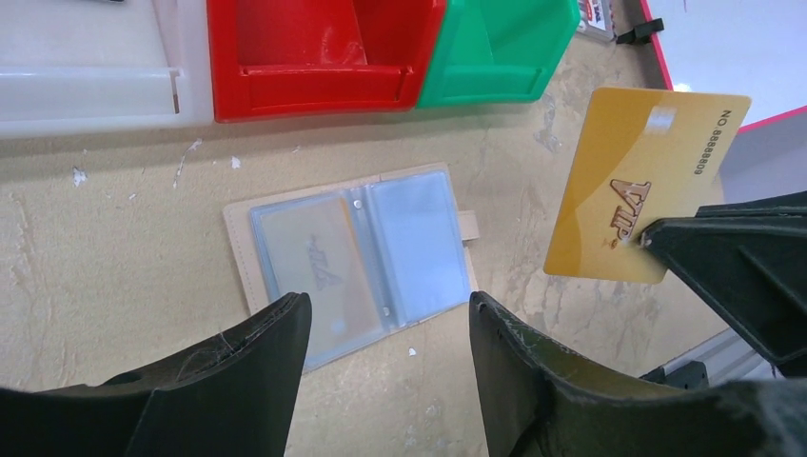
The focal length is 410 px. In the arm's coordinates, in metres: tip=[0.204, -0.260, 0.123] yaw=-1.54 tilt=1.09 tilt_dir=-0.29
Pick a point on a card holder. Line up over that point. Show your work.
Card holder: at (360, 245)
Where the gripper would land: (298, 301)
Error right in the picture: about 0.035 m
Error up in the picture: about 0.036 m
Picture right, in the arm's axes = (cos(yaw), sin(yaw)) = (cos(-1.54), sin(-1.54)) = (0.031, -1.000)
Picture up, in the arm's axes = (-sin(yaw), cos(yaw)) = (1.000, 0.031)
Move = error right * picture right + error up * picture up = 0.035 * (0.031, -1.000) + 0.036 * (1.000, 0.031) = (0.037, -0.034) m
Target = tip + move = (0.204, -0.260) + (0.037, -0.034) = (0.241, -0.294) m
Distance to move = sqrt(0.037^2 + (-0.034)^2) = 0.050 m
Lined up already (within 0.02 m)? 0.050 >= 0.02, so no
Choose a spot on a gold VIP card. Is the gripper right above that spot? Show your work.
Gold VIP card: at (657, 135)
Where the gripper would land: (298, 301)
Error right in the picture: about 0.078 m
Error up in the picture: about 0.060 m
Picture right, in the arm's axes = (cos(yaw), sin(yaw)) = (cos(-1.54), sin(-1.54)) = (0.031, -1.000)
Picture up, in the arm's axes = (-sin(yaw), cos(yaw)) = (1.000, 0.031)
Move = error right * picture right + error up * picture up = 0.078 * (0.031, -1.000) + 0.060 * (1.000, 0.031) = (0.062, -0.076) m
Target = tip + move = (0.204, -0.260) + (0.062, -0.076) = (0.266, -0.336) m
Distance to move = sqrt(0.062^2 + (-0.076)^2) = 0.098 m
Lined up (within 0.02 m)? 0.098 >= 0.02, so no
